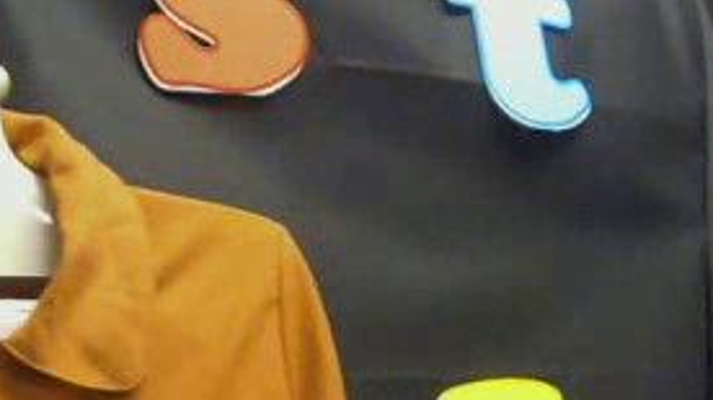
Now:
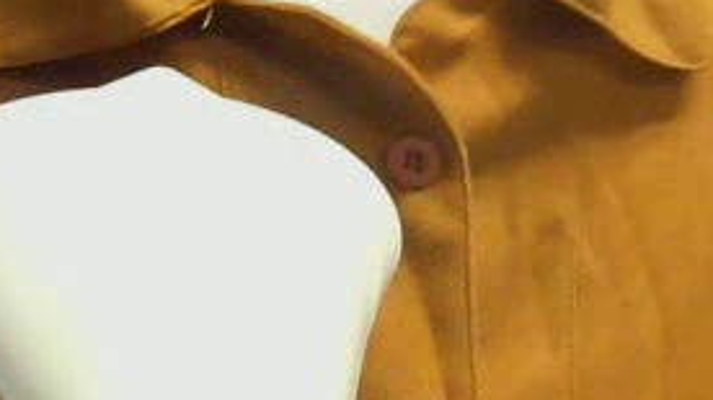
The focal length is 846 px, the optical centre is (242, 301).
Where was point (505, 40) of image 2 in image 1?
[0, 379]
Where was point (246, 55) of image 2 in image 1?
out of view
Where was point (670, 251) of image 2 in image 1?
out of view
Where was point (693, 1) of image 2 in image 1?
[125, 346]
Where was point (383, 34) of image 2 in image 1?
out of view
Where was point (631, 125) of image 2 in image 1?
out of view
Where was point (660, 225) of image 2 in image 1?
out of view
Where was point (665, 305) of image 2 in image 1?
out of view
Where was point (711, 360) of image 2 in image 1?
out of view
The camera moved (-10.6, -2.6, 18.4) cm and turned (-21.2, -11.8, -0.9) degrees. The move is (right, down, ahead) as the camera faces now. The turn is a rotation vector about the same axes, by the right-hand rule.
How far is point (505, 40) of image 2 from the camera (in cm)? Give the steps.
In image 1: (0, 379)
Lens distortion: too large to triangulate
Estimated depth ≈ 21.6 cm
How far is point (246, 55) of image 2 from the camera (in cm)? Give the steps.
In image 1: out of view, so can't triangulate
Estimated depth ≈ 20.6 cm
